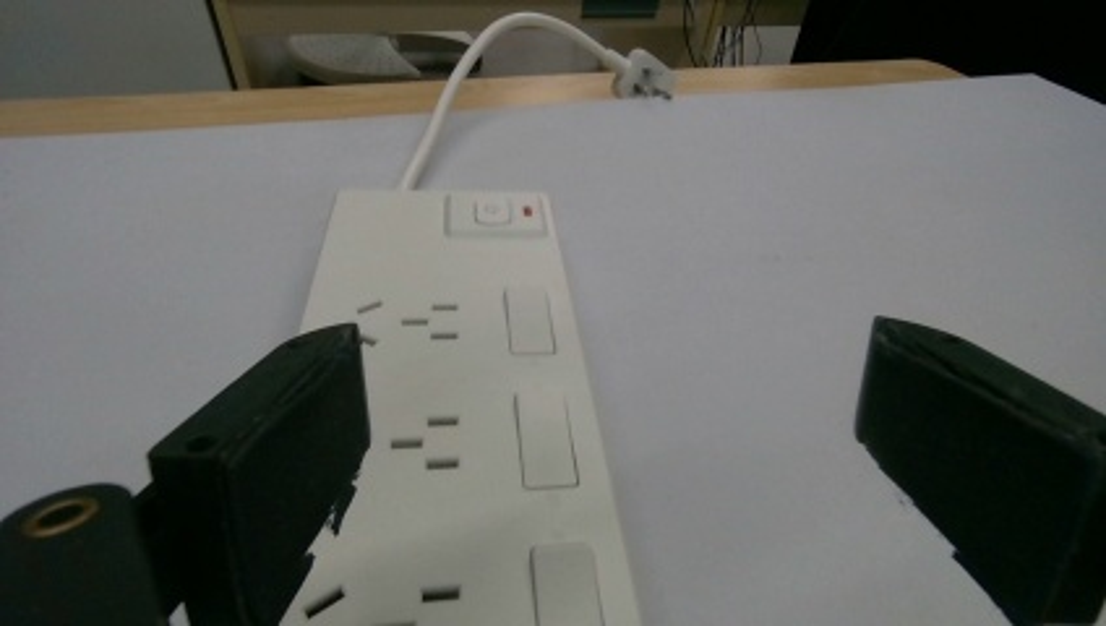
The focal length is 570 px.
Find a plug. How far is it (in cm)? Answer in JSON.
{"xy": [648, 79], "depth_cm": 38.9}
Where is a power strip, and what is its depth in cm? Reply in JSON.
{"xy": [478, 541], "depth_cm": 12.9}
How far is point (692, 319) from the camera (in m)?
0.228
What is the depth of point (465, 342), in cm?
17.2
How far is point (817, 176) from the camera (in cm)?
32.9
